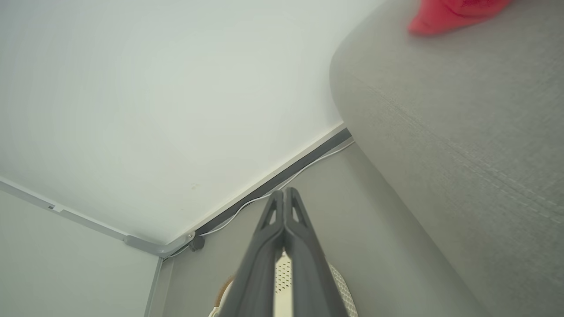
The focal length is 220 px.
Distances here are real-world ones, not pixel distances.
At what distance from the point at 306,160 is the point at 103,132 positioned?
0.662 meters

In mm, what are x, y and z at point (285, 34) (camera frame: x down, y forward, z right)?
(-365, 558, 13)

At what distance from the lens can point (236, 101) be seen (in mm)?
653

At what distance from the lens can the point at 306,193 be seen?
2.520ft

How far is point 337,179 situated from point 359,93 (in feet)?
1.345

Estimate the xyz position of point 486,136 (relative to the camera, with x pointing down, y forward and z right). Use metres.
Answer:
(-0.030, 0.164, 0.162)

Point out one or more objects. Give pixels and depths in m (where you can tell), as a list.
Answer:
- clothing (445, 17): 0.212 m
- seat (462, 132): 0.181 m
- basket (339, 288)

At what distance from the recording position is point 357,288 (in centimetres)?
48.8

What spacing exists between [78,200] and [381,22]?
3.499 feet

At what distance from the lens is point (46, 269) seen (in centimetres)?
63.0

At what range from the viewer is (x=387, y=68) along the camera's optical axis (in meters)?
0.287

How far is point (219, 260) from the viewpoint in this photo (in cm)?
83.9

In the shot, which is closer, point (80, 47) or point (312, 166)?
point (80, 47)

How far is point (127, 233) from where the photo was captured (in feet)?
3.010

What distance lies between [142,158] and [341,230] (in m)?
0.670

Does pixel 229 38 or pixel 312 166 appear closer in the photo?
pixel 229 38

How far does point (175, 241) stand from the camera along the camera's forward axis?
3.198 feet

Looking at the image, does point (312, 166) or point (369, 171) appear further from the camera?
point (312, 166)
